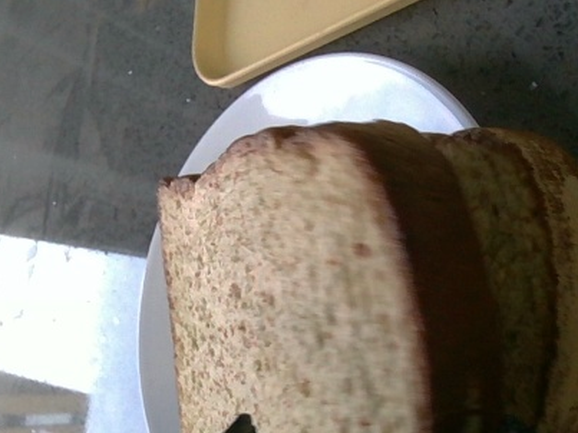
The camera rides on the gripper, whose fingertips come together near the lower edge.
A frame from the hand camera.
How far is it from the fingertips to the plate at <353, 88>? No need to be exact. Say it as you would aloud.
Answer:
Six inches
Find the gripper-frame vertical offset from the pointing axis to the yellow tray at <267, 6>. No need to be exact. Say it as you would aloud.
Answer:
Two inches up
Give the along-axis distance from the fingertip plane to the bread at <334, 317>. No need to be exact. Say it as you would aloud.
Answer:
One inch
